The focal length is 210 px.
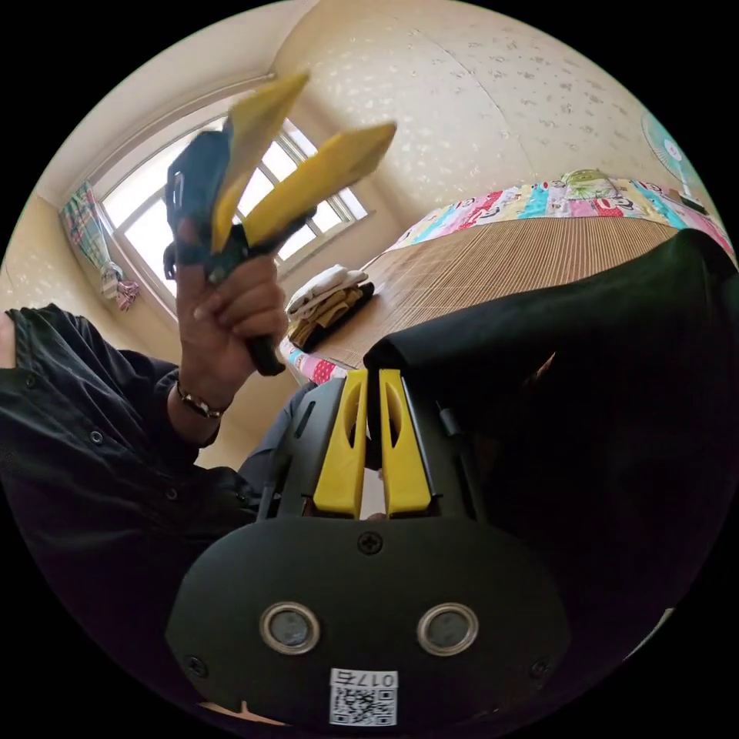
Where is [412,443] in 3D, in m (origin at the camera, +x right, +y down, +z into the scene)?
(0.016, 0.025, 0.077)

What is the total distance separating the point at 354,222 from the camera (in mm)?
1853

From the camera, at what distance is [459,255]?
0.673 metres

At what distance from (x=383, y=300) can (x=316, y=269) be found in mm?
1293

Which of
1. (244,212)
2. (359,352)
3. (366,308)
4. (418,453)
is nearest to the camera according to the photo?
(418,453)

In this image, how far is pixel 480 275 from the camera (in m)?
0.506

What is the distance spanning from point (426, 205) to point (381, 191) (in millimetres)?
558

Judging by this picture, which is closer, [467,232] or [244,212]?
[467,232]

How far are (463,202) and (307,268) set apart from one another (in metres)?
1.463

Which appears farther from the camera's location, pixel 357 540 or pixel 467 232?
pixel 467 232

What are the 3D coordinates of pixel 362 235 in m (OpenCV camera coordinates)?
(-0.065, -1.384, 1.851)

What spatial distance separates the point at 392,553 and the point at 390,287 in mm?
900

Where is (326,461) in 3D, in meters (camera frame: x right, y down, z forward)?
(-0.015, 0.030, 0.071)

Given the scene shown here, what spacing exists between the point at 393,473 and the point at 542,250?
0.701 meters

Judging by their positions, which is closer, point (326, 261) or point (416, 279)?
point (416, 279)

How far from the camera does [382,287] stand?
0.896m

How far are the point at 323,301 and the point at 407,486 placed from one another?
2.687 ft

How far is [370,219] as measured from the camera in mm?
1846

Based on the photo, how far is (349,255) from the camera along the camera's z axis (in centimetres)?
184.8

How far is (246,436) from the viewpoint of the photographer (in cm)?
175.6

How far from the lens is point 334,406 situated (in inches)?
3.67

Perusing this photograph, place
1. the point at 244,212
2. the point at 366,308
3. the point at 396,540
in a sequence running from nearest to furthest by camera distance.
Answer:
the point at 396,540 → the point at 366,308 → the point at 244,212

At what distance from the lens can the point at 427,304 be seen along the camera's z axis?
0.565 metres
